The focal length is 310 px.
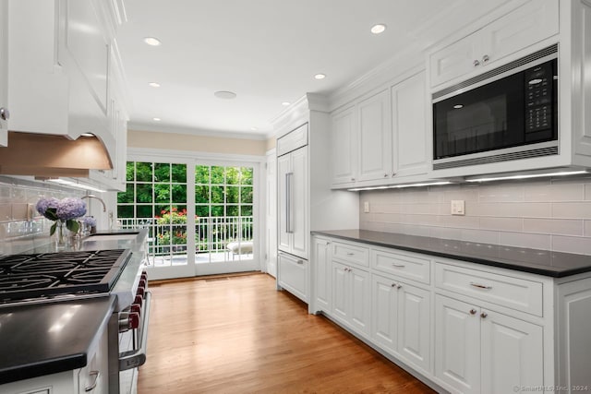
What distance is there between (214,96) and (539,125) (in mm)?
3069

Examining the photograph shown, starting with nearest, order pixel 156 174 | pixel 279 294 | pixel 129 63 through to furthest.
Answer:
pixel 129 63 → pixel 279 294 → pixel 156 174

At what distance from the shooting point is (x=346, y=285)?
9.35 feet

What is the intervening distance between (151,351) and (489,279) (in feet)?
8.40

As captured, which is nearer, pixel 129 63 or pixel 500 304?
pixel 500 304

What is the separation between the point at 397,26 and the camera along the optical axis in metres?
2.17

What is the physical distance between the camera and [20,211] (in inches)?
68.9

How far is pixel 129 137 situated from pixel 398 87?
401 cm

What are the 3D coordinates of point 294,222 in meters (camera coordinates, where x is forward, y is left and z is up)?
(3.85, 0.02, -0.32)

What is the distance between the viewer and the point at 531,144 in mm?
1609

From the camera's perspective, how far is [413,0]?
74.7 inches

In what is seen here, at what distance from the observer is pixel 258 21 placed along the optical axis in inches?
83.6

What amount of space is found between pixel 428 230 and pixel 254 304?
7.24 ft

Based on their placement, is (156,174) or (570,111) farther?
(156,174)

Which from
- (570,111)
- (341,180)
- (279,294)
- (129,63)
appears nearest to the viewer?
(570,111)

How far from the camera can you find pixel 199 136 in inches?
201

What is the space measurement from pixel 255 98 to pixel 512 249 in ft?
9.62

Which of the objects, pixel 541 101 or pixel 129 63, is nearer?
pixel 541 101

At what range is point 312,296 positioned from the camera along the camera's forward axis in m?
3.43

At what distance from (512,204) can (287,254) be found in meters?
2.64

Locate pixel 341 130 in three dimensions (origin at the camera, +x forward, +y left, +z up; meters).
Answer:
(3.39, -0.51, 0.74)

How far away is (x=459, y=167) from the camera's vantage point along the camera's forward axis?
1987mm

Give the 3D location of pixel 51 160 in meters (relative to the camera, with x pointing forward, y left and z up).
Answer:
(1.46, 1.16, 0.18)
